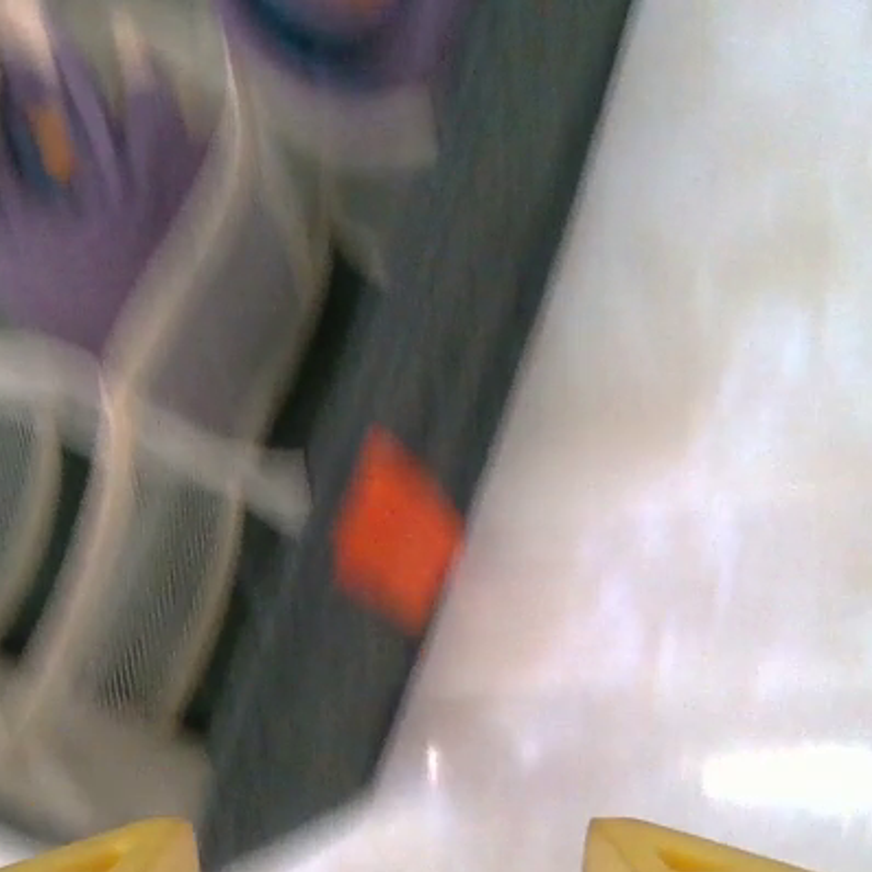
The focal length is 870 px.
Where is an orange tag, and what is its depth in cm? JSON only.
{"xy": [397, 529], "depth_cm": 17.1}
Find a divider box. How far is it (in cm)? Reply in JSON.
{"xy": [485, 244], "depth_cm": 18.1}
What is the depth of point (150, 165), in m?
0.174
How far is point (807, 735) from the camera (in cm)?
21.3
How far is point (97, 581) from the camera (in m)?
0.176
